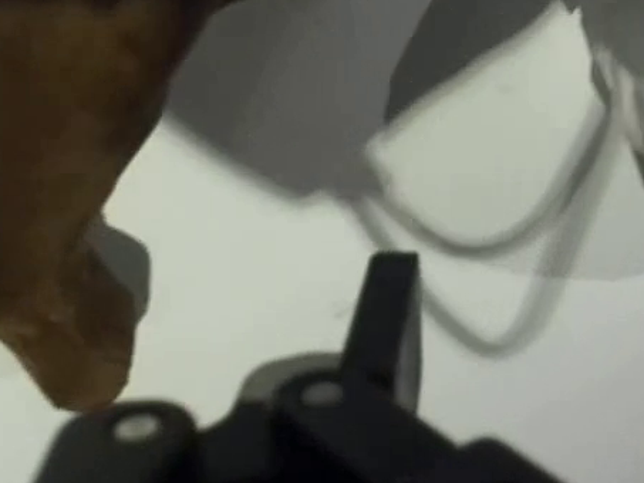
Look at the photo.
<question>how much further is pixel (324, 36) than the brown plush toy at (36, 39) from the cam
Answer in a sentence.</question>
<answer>Seen from the camera, pixel (324, 36) lies further off than the brown plush toy at (36, 39) by about 6.9 centimeters.</answer>
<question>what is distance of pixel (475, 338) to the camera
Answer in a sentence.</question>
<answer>The distance from the camera to pixel (475, 338) is 44.0 centimeters.</answer>
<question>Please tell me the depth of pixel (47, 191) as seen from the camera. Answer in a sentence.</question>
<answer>Pixel (47, 191) has a depth from the camera of 30.7 centimeters.</answer>
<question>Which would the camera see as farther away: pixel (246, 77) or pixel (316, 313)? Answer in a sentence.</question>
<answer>Of the two, pixel (246, 77) and pixel (316, 313), the farther is pixel (316, 313).</answer>
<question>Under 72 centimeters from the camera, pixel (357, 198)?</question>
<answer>Yes</answer>
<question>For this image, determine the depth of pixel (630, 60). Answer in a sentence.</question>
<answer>In this image, the depth of pixel (630, 60) is roughly 30.6 centimeters.</answer>
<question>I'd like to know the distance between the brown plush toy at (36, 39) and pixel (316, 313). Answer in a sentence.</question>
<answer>The brown plush toy at (36, 39) and pixel (316, 313) sit about 17.0 centimeters from each other.</answer>
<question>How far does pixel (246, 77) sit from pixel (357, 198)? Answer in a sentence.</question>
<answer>The straight-line distance between pixel (357, 198) and pixel (246, 77) is 6.5 centimeters.</answer>
